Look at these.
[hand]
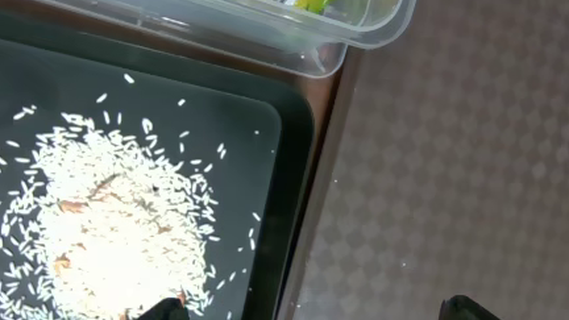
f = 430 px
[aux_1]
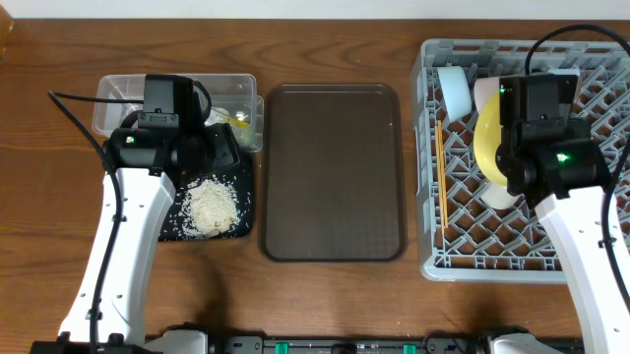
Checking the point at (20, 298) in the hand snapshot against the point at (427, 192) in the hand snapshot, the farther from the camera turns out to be the point at (427, 192) in the hand snapshot.
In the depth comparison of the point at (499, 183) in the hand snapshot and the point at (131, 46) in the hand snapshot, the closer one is the point at (131, 46) in the hand snapshot.
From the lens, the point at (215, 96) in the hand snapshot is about 10 inches away.
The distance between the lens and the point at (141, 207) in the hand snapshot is 10 inches.
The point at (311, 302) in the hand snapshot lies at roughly 11 inches from the camera.
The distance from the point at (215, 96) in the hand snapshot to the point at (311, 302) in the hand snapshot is 6 inches.
